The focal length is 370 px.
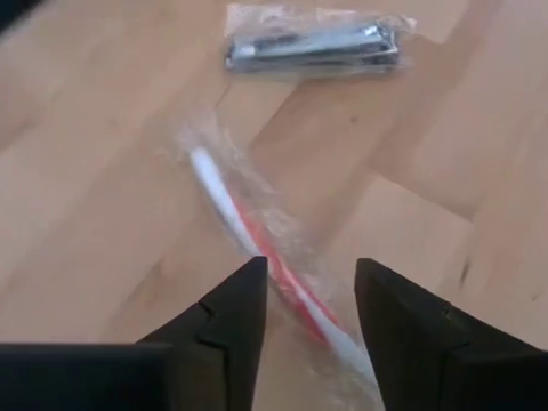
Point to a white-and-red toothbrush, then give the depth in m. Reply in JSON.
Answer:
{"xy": [259, 244], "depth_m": 0.137}

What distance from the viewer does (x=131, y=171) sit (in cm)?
15.6

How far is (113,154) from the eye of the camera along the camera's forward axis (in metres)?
0.16

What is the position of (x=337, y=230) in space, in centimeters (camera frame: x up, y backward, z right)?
(-0.9, -14.0, 2.4)

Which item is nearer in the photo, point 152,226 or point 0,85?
point 152,226

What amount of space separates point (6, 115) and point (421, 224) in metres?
0.19

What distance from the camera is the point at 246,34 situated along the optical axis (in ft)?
0.59

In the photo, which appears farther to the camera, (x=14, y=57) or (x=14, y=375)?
(x=14, y=57)

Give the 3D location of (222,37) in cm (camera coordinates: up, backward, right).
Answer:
(8.4, -18.5, -2.6)

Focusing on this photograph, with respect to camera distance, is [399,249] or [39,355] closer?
[39,355]

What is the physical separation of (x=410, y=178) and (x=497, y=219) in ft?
0.12

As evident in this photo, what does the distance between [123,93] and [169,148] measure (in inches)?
1.59

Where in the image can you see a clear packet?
(314, 48)

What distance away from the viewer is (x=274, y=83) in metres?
0.17

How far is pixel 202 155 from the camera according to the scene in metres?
0.15

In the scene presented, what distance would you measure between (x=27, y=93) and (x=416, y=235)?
18.6 centimetres

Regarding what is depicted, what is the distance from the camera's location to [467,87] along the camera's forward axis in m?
0.16

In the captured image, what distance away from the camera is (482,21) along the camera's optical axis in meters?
0.18

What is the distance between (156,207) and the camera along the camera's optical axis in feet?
0.49
